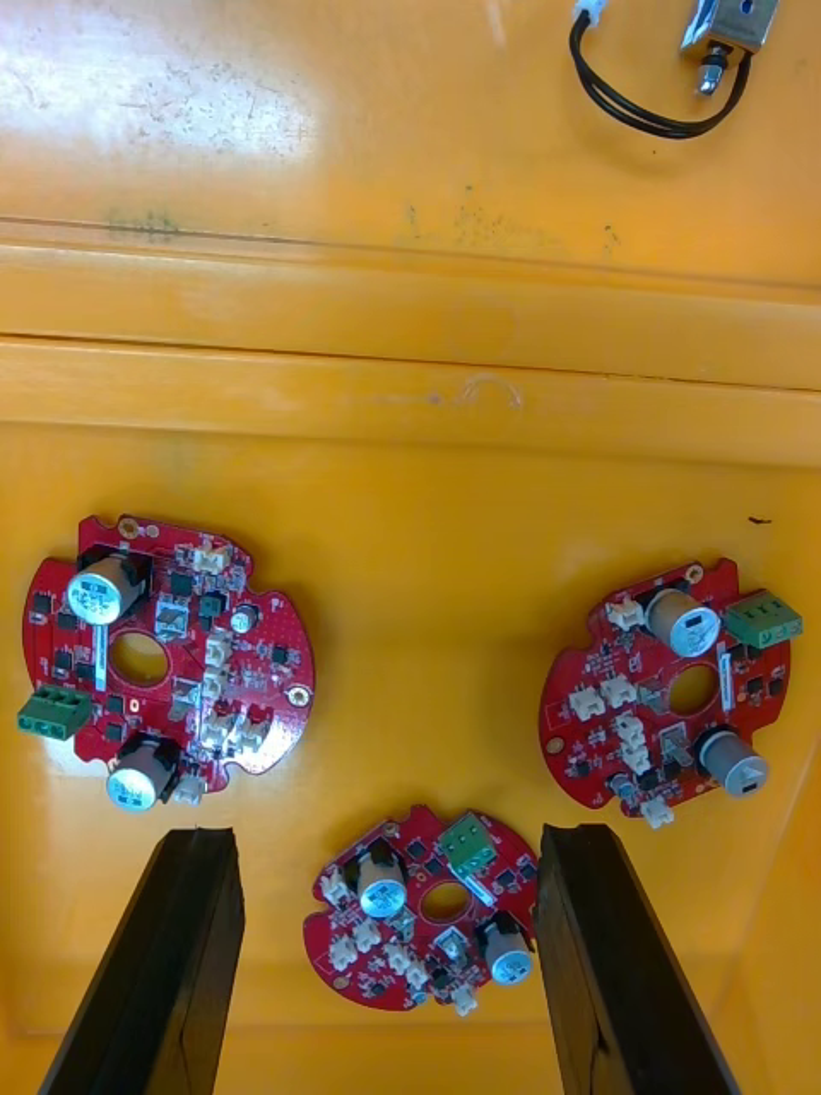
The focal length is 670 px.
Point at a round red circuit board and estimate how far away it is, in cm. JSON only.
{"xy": [512, 880], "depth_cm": 25.1}
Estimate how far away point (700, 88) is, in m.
0.16
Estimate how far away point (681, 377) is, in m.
0.12
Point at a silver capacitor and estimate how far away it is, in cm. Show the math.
Position in the image: (679, 621)
Edge pixels: (650, 602), (712, 644)
Size in the image = √((712 - 650)² + (644 - 602)²) = 75 px
Real size ≈ 2.1 cm
Depth = focal length × real size / size in the image = 670 × 2.1 / 75 = 18.8 cm
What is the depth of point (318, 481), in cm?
19.5
